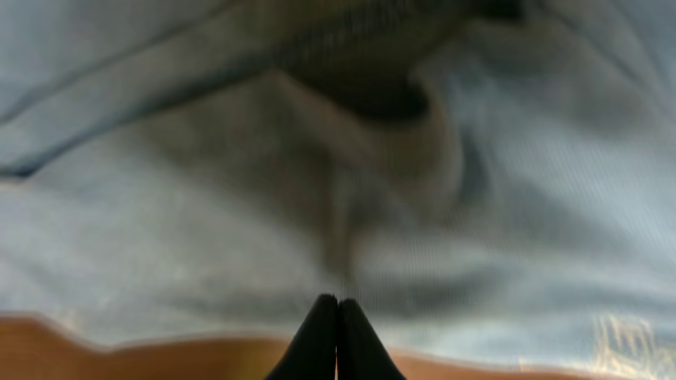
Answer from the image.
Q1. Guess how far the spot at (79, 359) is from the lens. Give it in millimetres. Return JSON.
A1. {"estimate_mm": 169}

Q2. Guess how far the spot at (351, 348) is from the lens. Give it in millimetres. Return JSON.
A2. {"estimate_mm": 64}

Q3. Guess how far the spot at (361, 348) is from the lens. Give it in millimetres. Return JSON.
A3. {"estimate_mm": 64}

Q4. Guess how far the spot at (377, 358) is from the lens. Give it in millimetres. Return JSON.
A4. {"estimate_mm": 61}

